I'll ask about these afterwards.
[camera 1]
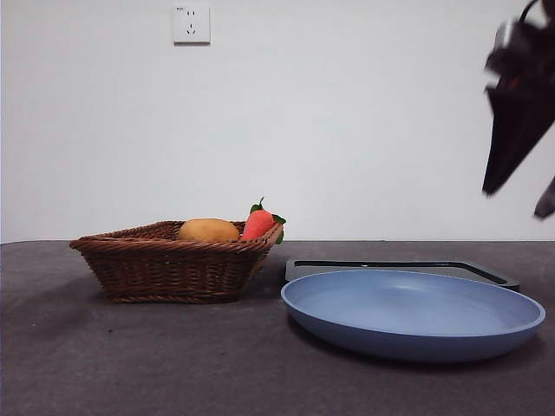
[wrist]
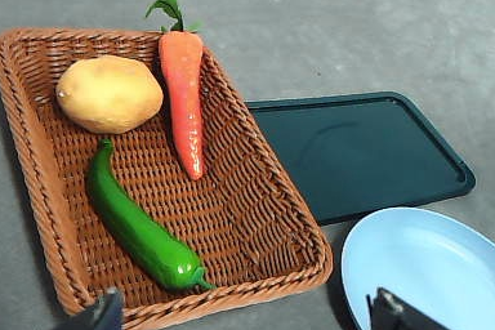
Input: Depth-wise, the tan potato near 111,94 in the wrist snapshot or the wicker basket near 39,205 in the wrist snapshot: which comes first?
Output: The wicker basket.
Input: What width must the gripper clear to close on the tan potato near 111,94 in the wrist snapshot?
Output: Approx. 3.4 in.
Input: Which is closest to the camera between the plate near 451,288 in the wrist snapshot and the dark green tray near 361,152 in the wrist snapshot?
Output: The plate.
